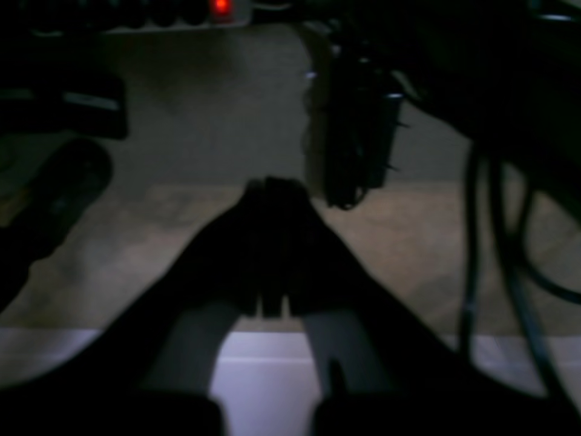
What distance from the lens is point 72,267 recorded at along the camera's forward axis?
0.82m

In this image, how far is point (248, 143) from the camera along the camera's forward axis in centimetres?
62.4

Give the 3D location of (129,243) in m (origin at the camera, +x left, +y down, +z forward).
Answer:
(0.397, 0.063, 0.780)

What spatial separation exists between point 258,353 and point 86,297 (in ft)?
1.69

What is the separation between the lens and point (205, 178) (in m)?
0.67

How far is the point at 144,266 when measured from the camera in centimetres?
82.6

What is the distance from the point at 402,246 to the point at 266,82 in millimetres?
423

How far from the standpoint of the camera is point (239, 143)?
0.62 meters

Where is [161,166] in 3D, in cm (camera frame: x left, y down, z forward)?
(26.5, -10.6, 65.5)

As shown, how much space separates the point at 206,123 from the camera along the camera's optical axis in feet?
1.97

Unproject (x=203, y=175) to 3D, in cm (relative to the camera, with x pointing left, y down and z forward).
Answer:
(18.2, -8.8, 66.9)

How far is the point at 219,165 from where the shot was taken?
655 mm

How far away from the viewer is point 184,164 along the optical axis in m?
0.65

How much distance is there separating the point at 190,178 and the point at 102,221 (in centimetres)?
25.8

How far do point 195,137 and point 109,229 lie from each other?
0.34m

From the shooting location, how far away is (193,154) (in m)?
0.64

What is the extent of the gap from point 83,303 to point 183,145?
2.037ft
